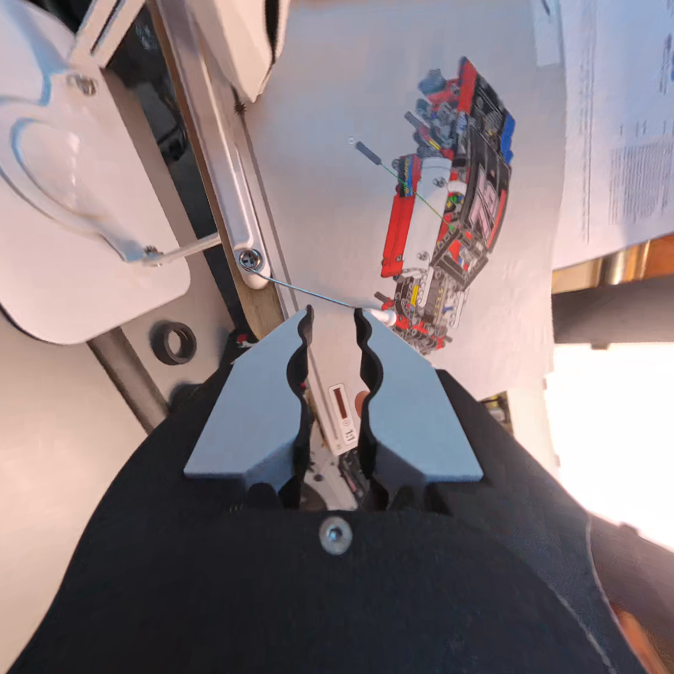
* **nearer to lens (the spot at <7, 190> / the spot at <534, 437>):** the spot at <7, 190>
* **real distance the spot at <534, 437> to the spot at <669, 243>:** 3.75 meters
* **lens-to-spot at <480, 161> distance:** 0.17 meters
* **the spot at <284, 570> depth value:** 0.05 meters
* **the spot at <533, 323> ↔ the spot at <284, 570> distance:** 0.24 meters
* **true distance the spot at <7, 190> to the spot at <234, 221>:** 0.17 meters
